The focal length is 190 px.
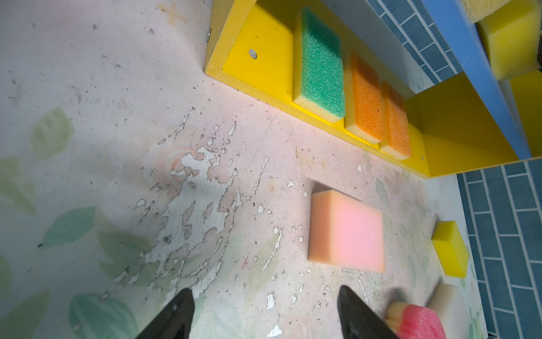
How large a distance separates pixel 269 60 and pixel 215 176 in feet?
0.44

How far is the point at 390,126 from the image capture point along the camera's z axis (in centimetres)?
30.4

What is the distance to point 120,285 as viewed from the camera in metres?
0.12

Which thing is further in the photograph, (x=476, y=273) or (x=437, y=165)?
(x=476, y=273)

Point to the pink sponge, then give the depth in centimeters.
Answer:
[346, 231], 20.8 centimeters

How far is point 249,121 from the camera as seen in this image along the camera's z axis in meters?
0.20

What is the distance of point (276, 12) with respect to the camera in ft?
0.75

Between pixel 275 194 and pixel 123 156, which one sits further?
pixel 275 194

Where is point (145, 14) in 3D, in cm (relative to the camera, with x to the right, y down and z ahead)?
(-9.8, -13.3, 15.8)

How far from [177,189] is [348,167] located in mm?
233

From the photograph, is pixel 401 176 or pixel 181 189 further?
pixel 401 176

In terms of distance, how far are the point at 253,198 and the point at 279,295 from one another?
89 millimetres

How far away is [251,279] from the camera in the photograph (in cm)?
16.9

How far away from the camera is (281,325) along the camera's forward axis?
17.7 cm

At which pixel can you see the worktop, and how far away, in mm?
(117, 117), 135 mm

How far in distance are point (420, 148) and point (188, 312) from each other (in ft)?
1.71

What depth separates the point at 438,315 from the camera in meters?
0.31

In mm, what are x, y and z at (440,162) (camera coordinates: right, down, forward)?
(380, -47, 408)

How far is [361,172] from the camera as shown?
11.69 inches
